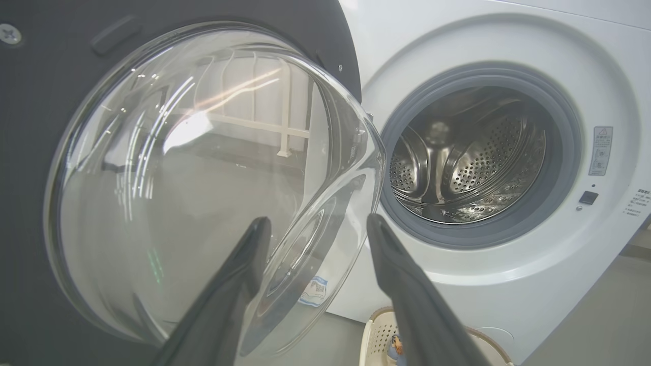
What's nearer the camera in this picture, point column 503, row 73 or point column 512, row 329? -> Point column 503, row 73
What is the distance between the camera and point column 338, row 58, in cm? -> 28.7 centimeters
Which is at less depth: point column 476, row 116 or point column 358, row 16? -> Point column 358, row 16
